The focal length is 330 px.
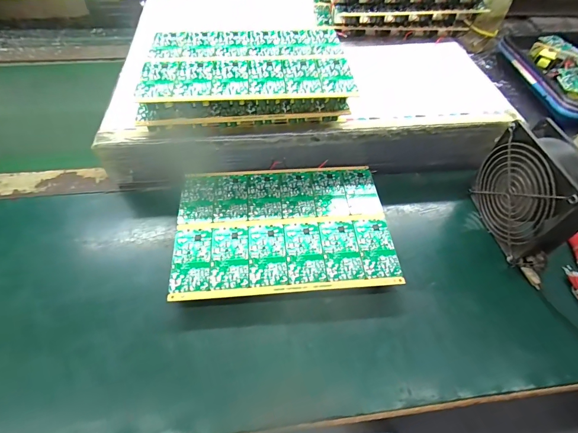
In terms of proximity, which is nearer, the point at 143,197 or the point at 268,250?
the point at 268,250

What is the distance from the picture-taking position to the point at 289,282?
1.118 feet

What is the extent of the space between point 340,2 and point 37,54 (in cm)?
60.9

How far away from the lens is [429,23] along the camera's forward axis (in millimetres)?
542

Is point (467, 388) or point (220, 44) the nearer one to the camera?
point (467, 388)

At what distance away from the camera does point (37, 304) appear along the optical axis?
347 mm

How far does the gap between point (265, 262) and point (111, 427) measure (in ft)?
0.639

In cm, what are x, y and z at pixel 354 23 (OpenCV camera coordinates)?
(10.5, -30.8, 52.5)

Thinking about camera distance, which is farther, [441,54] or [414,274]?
[441,54]

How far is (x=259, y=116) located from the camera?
0.376 metres

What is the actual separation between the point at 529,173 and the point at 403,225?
142mm

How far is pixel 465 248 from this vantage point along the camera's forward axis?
403mm

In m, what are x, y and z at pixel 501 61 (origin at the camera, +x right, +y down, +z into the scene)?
(0.418, -0.305, 0.646)

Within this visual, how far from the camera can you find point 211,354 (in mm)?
318

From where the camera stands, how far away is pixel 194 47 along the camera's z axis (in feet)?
1.385

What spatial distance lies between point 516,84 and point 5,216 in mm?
835

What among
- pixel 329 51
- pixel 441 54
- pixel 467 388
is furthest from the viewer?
pixel 441 54

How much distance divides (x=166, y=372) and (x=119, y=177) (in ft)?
0.829

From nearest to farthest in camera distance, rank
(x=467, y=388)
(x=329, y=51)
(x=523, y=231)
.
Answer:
(x=467, y=388), (x=523, y=231), (x=329, y=51)

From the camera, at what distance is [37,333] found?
33.0 cm

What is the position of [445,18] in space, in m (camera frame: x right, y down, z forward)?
(0.255, -0.322, 0.533)

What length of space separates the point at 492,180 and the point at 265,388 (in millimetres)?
350

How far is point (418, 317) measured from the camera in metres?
0.344
